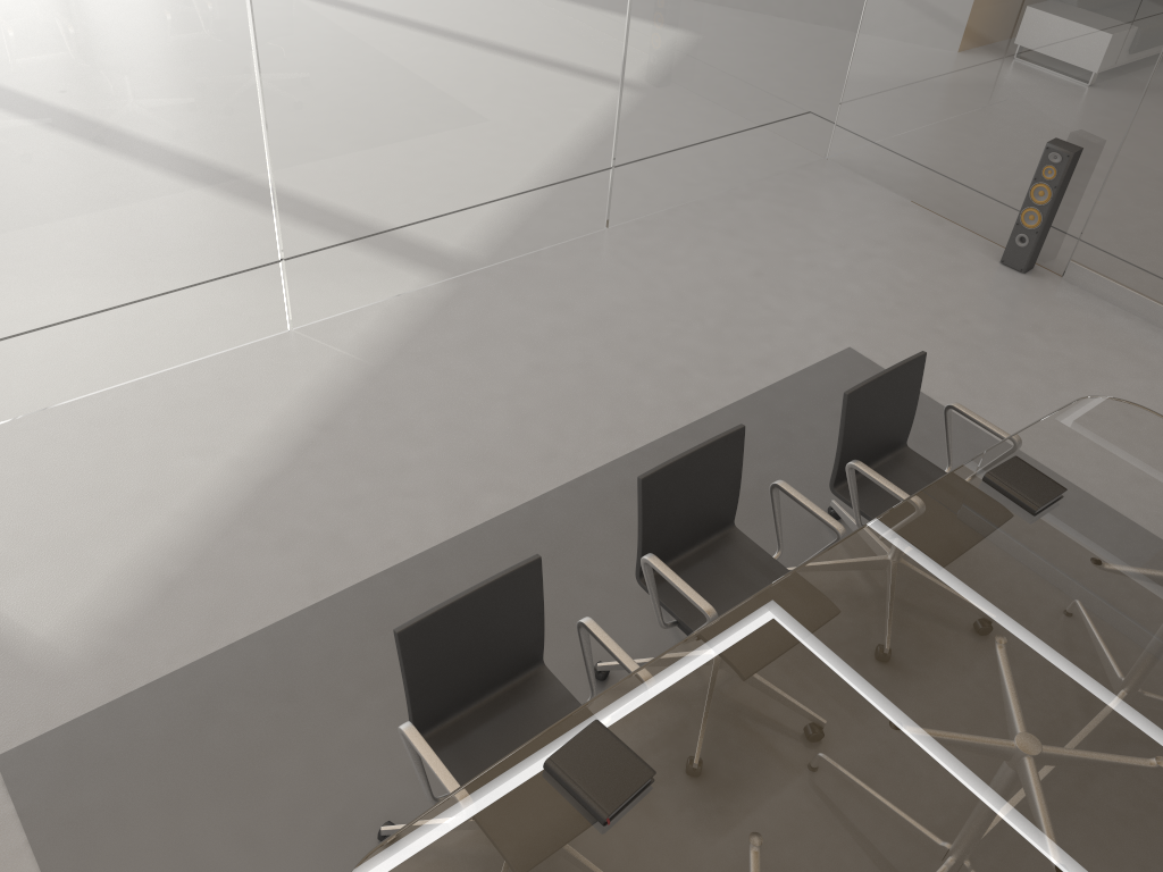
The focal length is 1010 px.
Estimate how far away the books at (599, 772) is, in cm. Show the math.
Endpoints: (567, 741), (631, 802)
Actual span ≈ 18.9 cm
Apparent span = √((631 − 567)² + (802 − 741)²) = 88 px
Depth = focal length × actual span ÷ apparent span = 1010 × 18.9 ÷ 88 = 216.9 cm
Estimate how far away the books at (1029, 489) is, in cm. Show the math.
Endpoints: (997, 465), (1053, 504)
Actual span ≈ 20.1 cm
Apparent span = √((1053 − 997)² + (504 − 465)²) = 68 px
Depth = focal length × actual span ÷ apparent span = 1010 × 20.1 ÷ 68 = 298.5 cm
